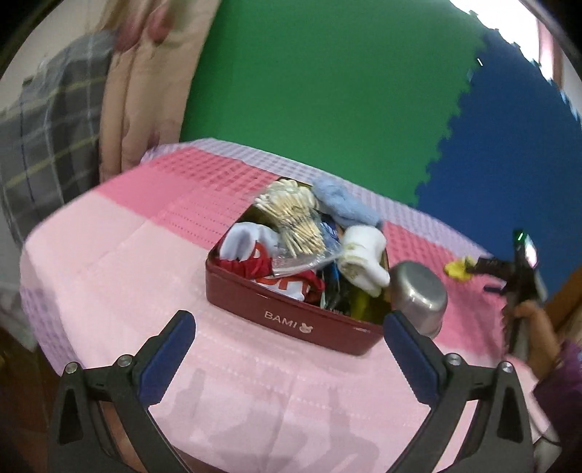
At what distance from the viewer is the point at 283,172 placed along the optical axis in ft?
1.656

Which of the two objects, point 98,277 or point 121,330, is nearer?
point 121,330

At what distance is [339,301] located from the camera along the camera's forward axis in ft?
0.689

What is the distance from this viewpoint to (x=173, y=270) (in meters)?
0.214

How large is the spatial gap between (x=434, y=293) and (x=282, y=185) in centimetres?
23.9

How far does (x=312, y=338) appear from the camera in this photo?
19.0 centimetres

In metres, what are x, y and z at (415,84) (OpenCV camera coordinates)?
(0.315, -0.408, 0.385)

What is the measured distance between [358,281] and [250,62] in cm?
62.4

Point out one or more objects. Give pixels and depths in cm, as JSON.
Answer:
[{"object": "blue cloth", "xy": [346, 204], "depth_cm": 28.7}, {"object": "red tin", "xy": [291, 320], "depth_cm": 18.2}, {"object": "pink tablecloth", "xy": [120, 262], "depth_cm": 19.6}, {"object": "metal bowl", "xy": [418, 291], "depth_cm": 23.2}]

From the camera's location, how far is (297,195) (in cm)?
26.0

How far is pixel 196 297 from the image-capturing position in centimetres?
19.9

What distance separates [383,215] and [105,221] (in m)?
0.531

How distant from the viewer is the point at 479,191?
0.465 meters

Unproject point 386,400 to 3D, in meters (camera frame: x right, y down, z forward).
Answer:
(0.090, 0.142, 0.160)

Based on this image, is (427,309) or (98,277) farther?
(427,309)

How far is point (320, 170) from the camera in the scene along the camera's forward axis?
581 millimetres

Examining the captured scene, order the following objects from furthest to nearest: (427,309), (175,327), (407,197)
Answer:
1. (407,197)
2. (427,309)
3. (175,327)

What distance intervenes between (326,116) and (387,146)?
0.178 m
